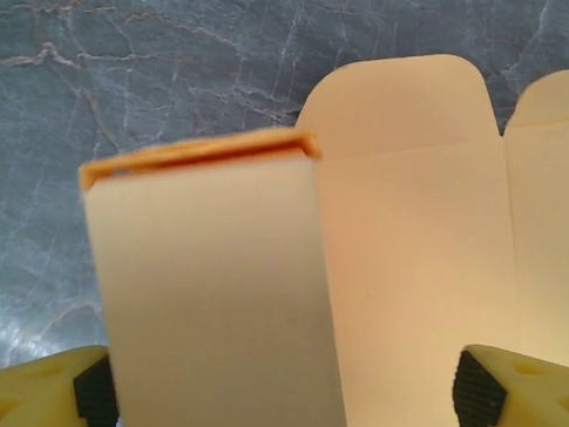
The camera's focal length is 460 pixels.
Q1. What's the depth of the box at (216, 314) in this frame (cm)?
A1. 7.7

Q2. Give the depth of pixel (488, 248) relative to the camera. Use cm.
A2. 20.3

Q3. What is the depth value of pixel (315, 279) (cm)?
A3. 7.7

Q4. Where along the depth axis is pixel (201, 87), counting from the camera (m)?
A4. 0.174

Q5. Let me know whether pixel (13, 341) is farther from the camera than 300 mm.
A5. no

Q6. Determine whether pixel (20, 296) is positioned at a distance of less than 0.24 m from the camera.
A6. yes

